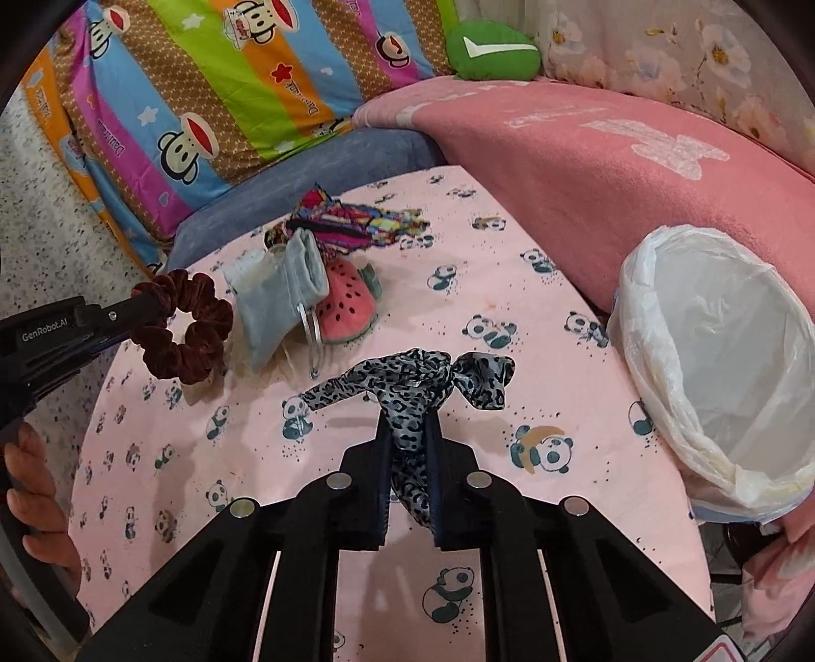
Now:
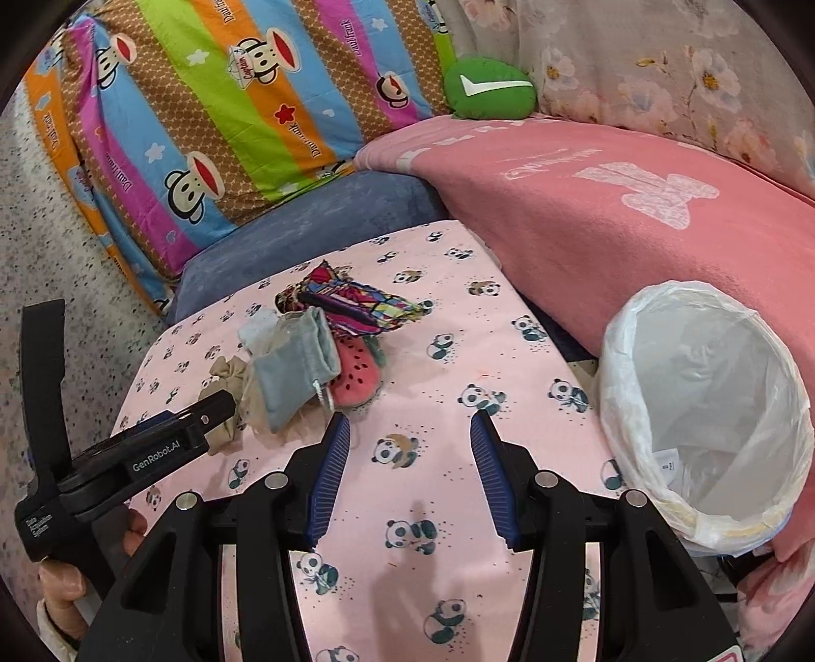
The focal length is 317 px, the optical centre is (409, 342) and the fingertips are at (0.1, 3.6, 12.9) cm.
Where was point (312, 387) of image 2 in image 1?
[296, 313]
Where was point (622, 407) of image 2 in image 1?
[649, 341]
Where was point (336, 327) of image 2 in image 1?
[327, 248]
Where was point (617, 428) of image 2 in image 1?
[643, 364]
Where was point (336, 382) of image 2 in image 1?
[325, 311]
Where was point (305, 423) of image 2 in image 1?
[290, 363]
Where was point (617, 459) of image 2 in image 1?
[645, 400]
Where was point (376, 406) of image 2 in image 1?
[369, 341]
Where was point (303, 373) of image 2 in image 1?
[287, 299]
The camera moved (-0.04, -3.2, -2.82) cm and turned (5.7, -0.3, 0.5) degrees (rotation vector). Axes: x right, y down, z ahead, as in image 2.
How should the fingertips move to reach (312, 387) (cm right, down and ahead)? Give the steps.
In image 1: (296, 313)
Lens distortion: too large to triangulate
Depth ≈ 22.2 cm
Right of the camera ≈ -7.1 cm
Down from the camera ≈ 3.3 cm
Offset = (right, down, depth) - fingertips = (-7.1, 3.3, 22.2) - (0.1, 3.6, 12.9) = (-7.2, -0.3, 9.3) cm
Between the fingers? no
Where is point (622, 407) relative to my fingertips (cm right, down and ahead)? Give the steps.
In image 1: (649, 341)
Lens distortion: too large to triangulate
Depth ≈ 18.0 cm
Right of the camera ≈ 14.7 cm
Down from the camera ≈ 4.5 cm
Offset = (right, down, depth) - fingertips = (14.7, 4.5, 18.0) - (0.1, 3.6, 12.9) = (14.6, 0.9, 5.1) cm
Between the fingers? no
